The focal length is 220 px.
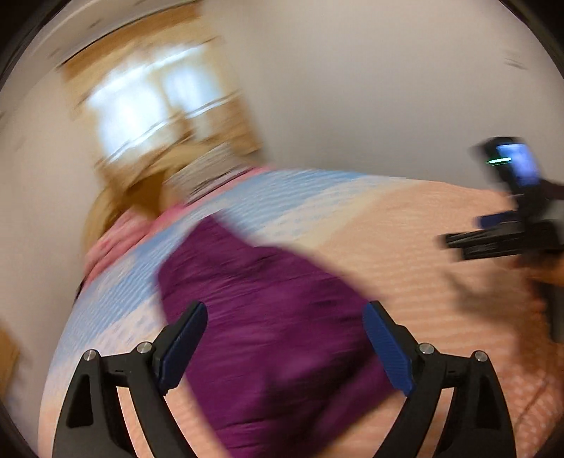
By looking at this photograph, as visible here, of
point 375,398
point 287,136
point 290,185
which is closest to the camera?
point 375,398

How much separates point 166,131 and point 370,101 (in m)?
1.528

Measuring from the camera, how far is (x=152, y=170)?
4.777 feet

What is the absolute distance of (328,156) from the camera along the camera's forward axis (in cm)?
175.3

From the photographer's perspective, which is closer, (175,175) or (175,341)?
(175,341)

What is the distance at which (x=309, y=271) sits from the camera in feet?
1.114

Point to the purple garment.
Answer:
[267, 317]

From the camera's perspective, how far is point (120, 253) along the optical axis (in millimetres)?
1102

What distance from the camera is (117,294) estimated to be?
653 mm

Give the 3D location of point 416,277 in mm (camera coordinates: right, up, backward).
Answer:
(204, -54, -288)

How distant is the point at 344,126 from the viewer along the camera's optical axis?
4.612 feet

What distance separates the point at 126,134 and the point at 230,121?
91.9cm

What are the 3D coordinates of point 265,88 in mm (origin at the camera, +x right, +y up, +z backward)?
(-170, 1462, -1678)

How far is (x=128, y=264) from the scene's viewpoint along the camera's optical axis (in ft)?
2.929

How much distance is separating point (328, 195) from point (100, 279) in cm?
130.1

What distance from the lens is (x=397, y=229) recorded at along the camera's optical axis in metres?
0.397

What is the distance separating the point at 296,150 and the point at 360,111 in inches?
34.71

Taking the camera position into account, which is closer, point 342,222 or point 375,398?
point 375,398
